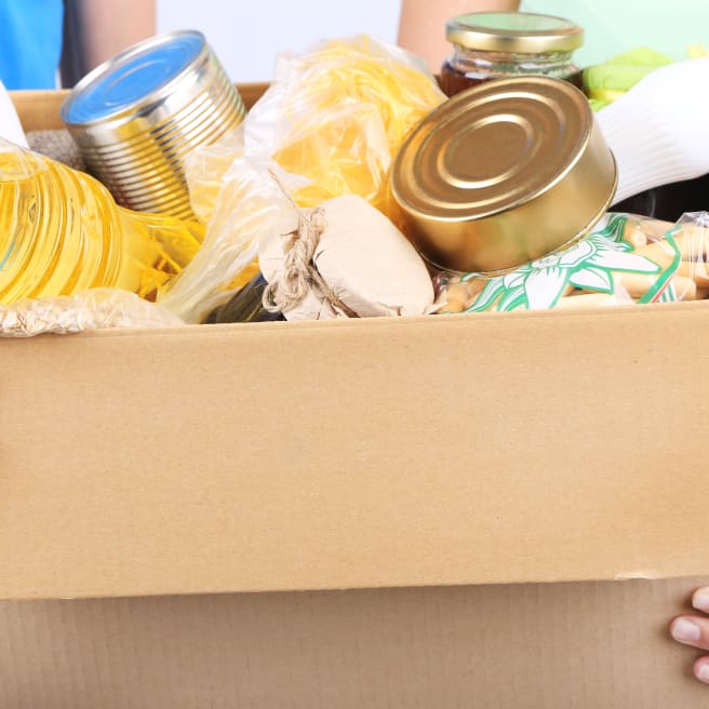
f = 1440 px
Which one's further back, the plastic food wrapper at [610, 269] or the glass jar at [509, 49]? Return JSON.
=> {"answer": "glass jar"}
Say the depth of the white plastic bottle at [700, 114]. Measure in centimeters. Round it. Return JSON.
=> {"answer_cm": 78}
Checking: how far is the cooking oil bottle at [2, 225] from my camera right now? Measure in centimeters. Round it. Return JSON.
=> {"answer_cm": 71}
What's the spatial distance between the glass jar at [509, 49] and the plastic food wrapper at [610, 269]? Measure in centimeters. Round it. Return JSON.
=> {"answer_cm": 19}
